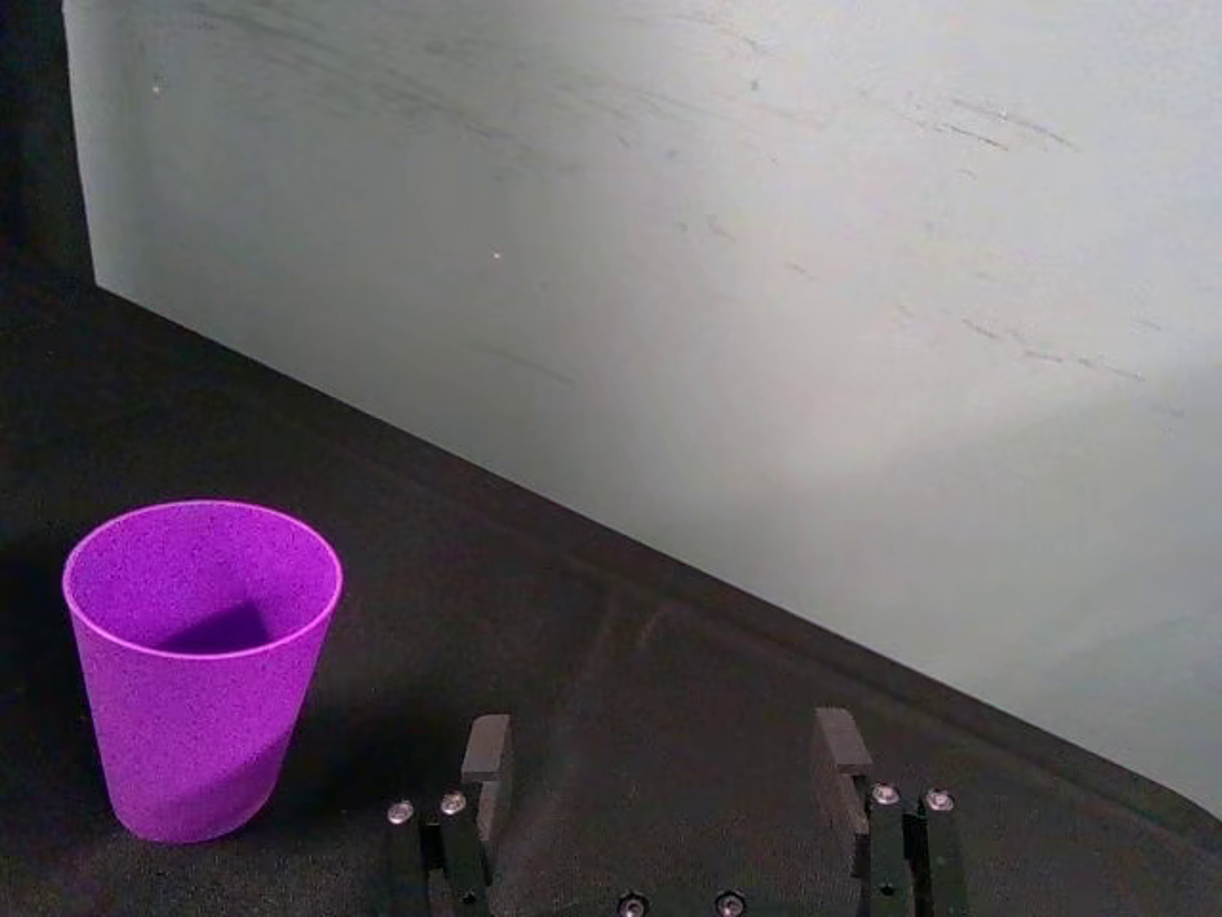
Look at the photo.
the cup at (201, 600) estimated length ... 9 cm
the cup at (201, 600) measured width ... 6 cm
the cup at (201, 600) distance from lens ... 22 cm
